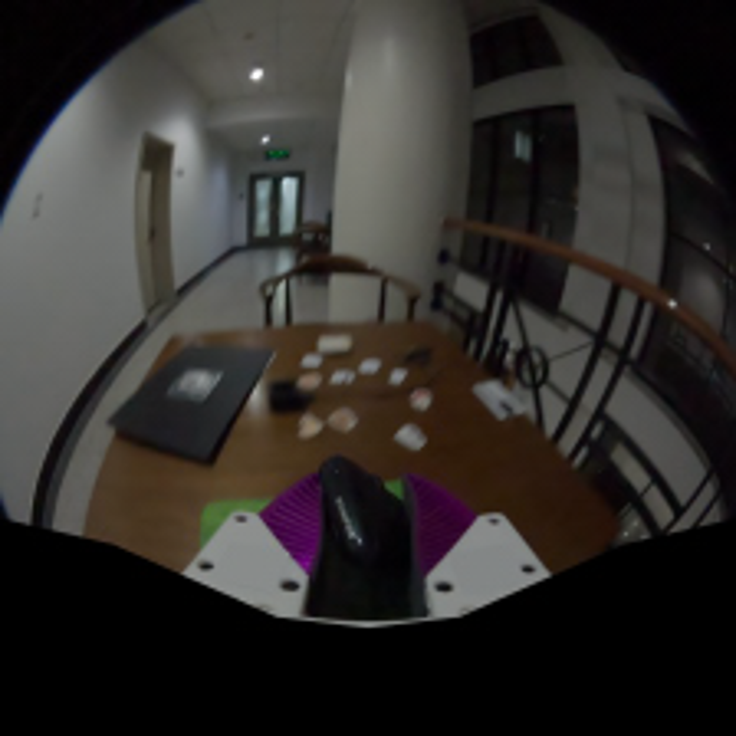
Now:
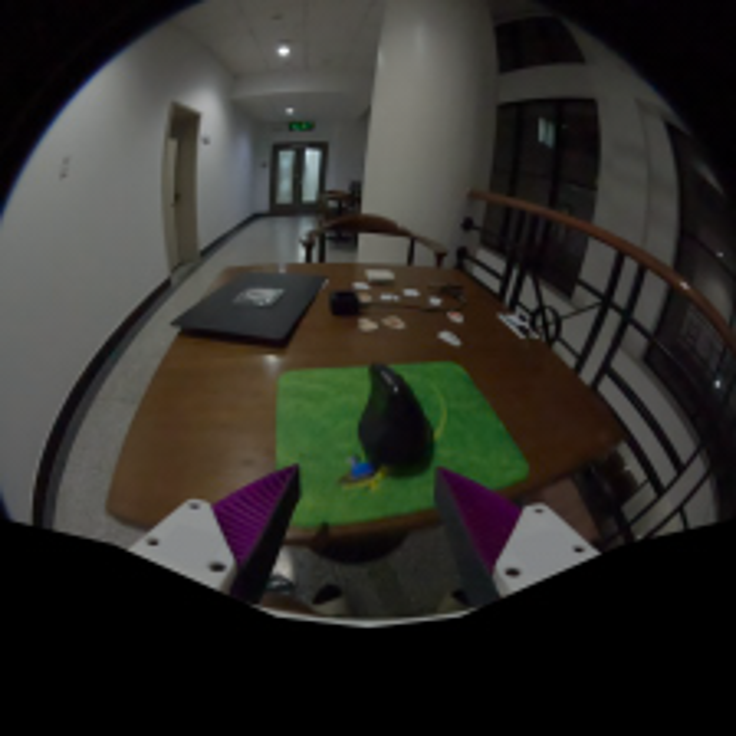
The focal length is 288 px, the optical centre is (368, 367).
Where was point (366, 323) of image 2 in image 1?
[308, 424]
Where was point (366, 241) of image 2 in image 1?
[338, 282]
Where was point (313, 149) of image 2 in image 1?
[290, 178]
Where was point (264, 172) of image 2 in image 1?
[241, 203]
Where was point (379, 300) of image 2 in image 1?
[328, 385]
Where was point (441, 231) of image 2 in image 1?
[416, 267]
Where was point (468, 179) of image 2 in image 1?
[442, 207]
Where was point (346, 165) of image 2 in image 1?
[323, 195]
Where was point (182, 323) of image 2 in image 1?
[116, 423]
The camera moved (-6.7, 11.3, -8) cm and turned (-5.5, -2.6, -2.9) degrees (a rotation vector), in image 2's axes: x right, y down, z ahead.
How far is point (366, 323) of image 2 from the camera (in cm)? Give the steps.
In image 1: (308, 424)
Lens distortion: small
Corrected for the turn = (308, 424) rotated by (5.5, 2.6, 2.9) degrees = (320, 393)
Parallax in y = 393 - 323 = 70 px
Pixels from centre = 393 - 367 = 26 px
Depth = (focal length * move down - pixels from centre * move ahead) / parallax = (288 * 11.3 - 26 * (-8)) / 70 = (3254.4 - (-208)) / 70 = 3462.4 / 70 = 49.5 cm
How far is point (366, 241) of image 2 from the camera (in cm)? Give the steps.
In image 1: (338, 282)
Lens distortion: too large to triangulate
Depth ~ 183.6 cm
